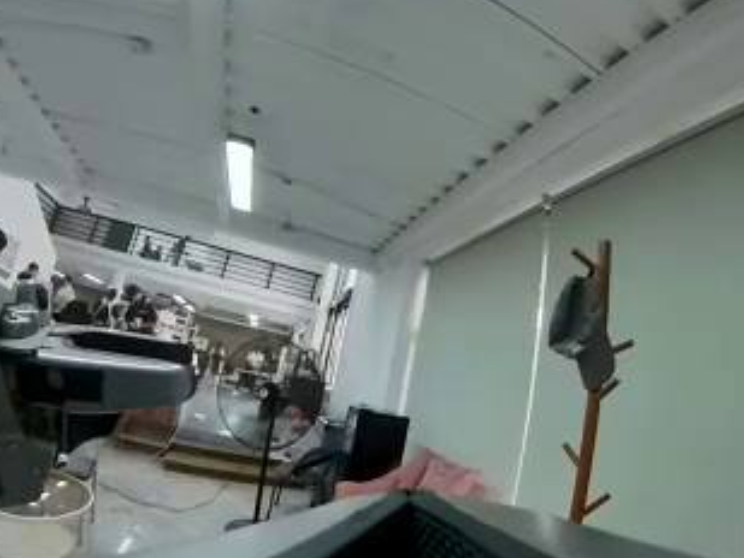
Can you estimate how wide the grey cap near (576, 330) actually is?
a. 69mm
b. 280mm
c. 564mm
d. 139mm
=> d
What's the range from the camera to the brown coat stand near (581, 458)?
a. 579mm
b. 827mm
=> b
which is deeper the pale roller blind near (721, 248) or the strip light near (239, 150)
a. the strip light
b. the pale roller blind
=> a
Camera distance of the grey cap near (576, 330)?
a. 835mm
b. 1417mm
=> a
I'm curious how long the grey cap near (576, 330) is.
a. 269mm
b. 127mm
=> a
